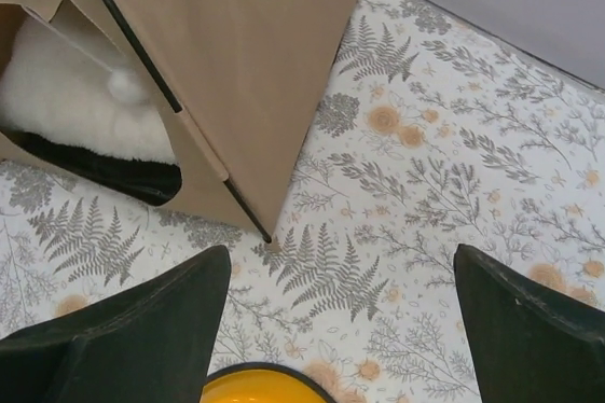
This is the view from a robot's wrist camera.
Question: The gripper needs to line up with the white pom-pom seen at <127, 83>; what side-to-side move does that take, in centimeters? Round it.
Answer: Left: 21 cm.

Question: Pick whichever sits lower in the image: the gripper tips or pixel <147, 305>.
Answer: Pixel <147, 305>.

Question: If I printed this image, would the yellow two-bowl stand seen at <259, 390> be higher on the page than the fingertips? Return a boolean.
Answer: False.

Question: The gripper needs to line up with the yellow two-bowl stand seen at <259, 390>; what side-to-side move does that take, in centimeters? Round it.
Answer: Left: 8 cm.

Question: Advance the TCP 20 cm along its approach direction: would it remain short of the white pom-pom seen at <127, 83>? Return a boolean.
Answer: True

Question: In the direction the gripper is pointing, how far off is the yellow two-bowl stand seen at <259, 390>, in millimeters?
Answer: Around 39 mm.

